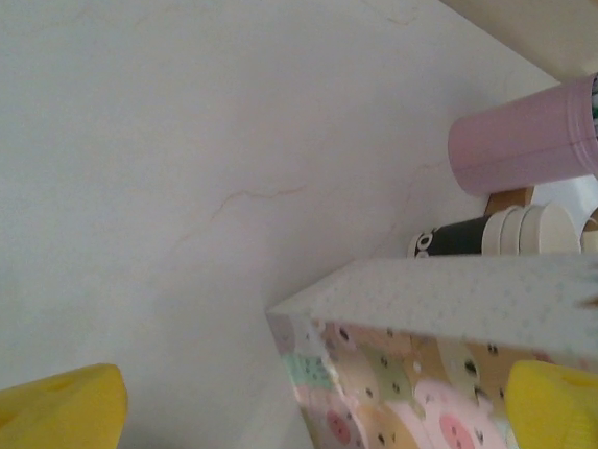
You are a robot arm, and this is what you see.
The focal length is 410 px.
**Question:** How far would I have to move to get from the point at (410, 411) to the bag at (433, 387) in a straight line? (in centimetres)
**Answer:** Best guess: 3.4 cm.

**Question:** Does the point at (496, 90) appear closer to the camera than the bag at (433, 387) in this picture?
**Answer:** No.

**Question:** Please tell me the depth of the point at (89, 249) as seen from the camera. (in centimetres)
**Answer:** Estimated at 25.7 cm.

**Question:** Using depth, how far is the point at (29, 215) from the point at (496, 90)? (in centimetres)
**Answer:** 60.3 cm

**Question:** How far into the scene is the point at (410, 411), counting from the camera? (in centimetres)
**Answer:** 23.5 cm.

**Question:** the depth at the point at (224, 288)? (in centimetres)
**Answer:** Looks like 30.8 cm.

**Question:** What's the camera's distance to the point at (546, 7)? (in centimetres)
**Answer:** 56.7 cm from the camera.

